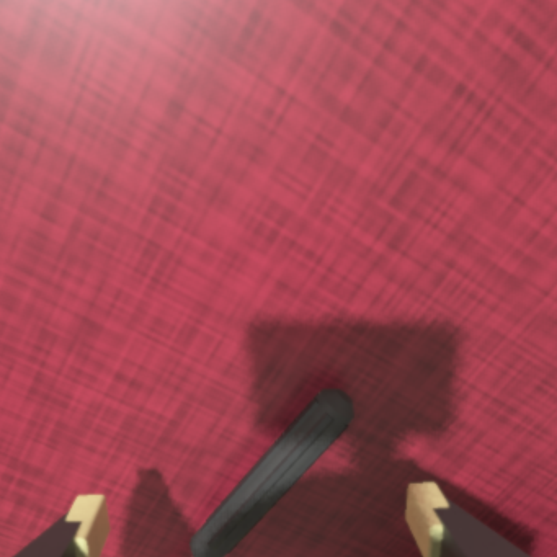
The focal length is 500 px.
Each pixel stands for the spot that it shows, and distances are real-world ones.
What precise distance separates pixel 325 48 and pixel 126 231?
2.36 inches

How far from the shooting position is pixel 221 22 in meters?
0.11

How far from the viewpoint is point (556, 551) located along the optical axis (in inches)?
6.63

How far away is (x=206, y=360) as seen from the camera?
135mm

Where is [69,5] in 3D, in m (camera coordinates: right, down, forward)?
(-0.042, -0.054, 0.107)

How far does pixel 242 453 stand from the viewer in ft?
0.48

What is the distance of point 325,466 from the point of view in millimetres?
149

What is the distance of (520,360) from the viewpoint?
0.14 m

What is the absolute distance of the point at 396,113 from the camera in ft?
0.39

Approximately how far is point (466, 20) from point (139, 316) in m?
0.10

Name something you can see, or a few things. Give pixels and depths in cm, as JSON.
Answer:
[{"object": "screwdriver", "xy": [265, 484], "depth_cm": 13.5}]

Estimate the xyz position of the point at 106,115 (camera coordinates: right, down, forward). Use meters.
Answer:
(-0.038, -0.035, 0.114)

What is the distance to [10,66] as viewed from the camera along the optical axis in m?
0.11
